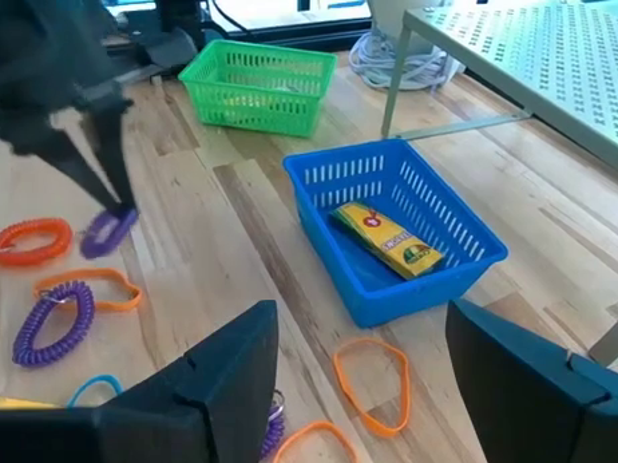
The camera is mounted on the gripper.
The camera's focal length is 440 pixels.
[request] What's the camera's distance to the blue basket at pixel 376,173?
[reply] 39.3 centimeters.
[request] Is the purple coil at pixel 34,359 to the gripper's left or to its right?
[reply] Left.
[request] left or right for the blue basket at pixel 376,173
[reply] Right.
[request] To center the gripper's aim on the purple coil at pixel 34,359, which vertical direction in the camera picture?
[reply] Down.
[request] Looking at this photo, what's the depth of the purple coil at pixel 34,359?
[reply] 26.5 centimeters.
